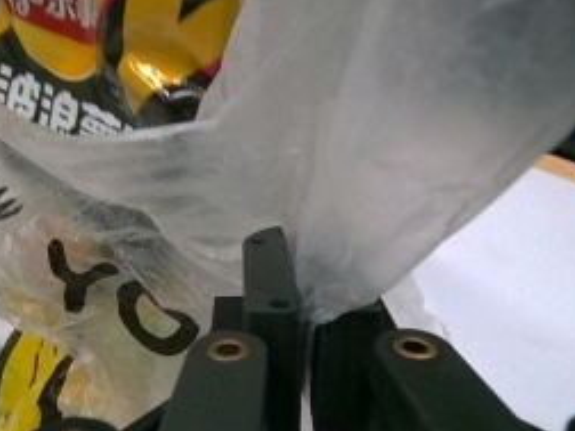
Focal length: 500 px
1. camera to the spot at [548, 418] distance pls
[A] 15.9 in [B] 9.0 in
B
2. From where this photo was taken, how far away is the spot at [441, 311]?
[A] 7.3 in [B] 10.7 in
B
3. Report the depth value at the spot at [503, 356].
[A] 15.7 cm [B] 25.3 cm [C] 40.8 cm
B
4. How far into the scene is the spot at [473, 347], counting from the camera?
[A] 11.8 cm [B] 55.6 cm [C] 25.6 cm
C
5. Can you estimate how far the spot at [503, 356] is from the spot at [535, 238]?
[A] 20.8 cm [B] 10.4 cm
B
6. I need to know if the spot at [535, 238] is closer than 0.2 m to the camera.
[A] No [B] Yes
A
